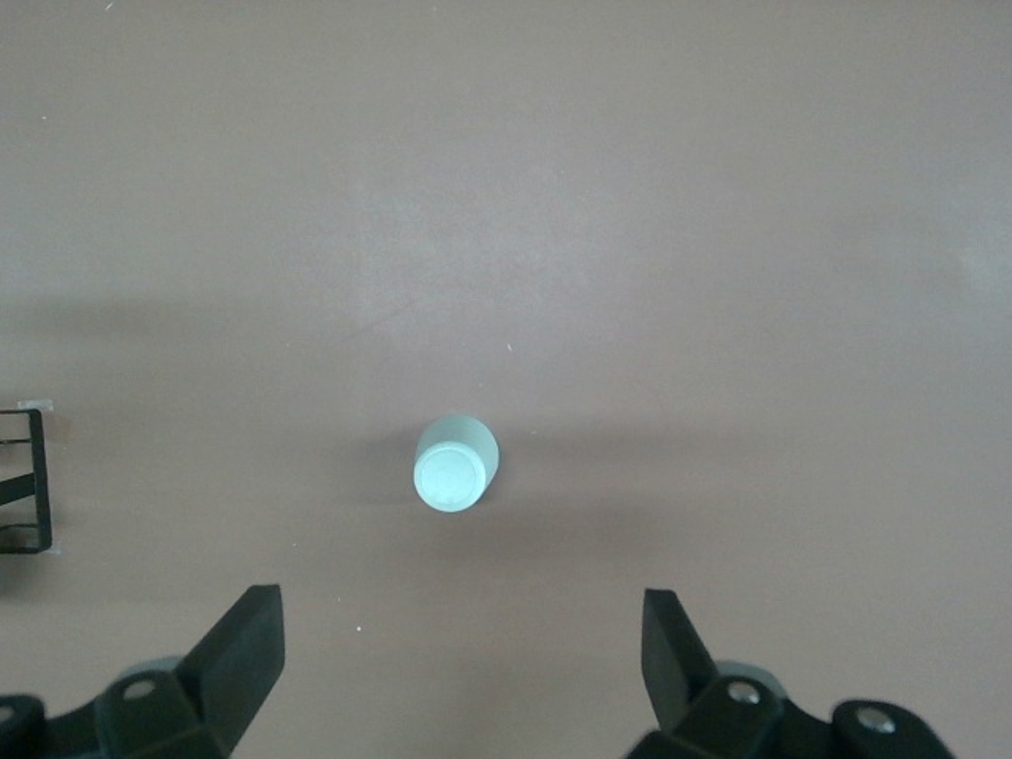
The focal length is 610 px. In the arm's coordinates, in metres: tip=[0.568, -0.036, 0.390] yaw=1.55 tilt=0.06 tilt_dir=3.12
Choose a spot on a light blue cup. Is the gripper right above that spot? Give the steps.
Light blue cup: pixel (459, 449)
Where the gripper would land: (494, 424)
Gap right in the image ~ -0.025 m
Gap up in the image ~ -0.009 m
Image right, in the arm's axes = (cos(yaw), sin(yaw)) = (cos(1.55), sin(1.55)) = (0.021, 1.000)
Image up, in the arm's axes = (-sin(yaw), cos(yaw)) = (-1.000, 0.021)
Move = gap right * image right + gap up * image up = -0.025 * (0.021, 1.000) + (-0.009) * (-1.000, 0.021) = (0.008, -0.025) m
Goal = tip + move = (0.568, -0.036) + (0.008, -0.025) = (0.576, -0.061) m
Length of the move = sqrt(0.008**2 + (-0.025)**2) = 0.026 m
Lined up (within 0.02 m)? 0.026 >= 0.02, so no
